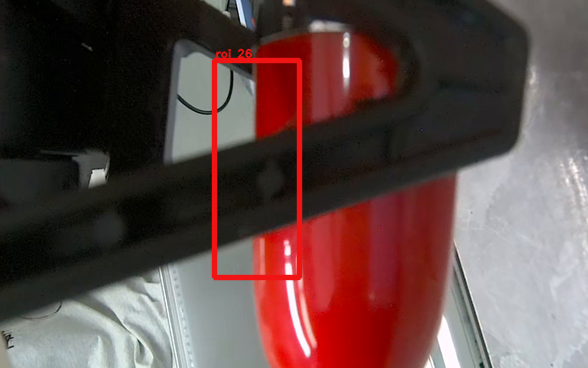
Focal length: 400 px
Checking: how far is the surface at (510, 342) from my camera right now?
0.163 meters
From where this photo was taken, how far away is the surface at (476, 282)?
0.174 meters
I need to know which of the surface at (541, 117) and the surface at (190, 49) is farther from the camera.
The surface at (541, 117)
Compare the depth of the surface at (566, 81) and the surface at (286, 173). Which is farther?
The surface at (566, 81)
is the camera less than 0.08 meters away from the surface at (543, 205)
No
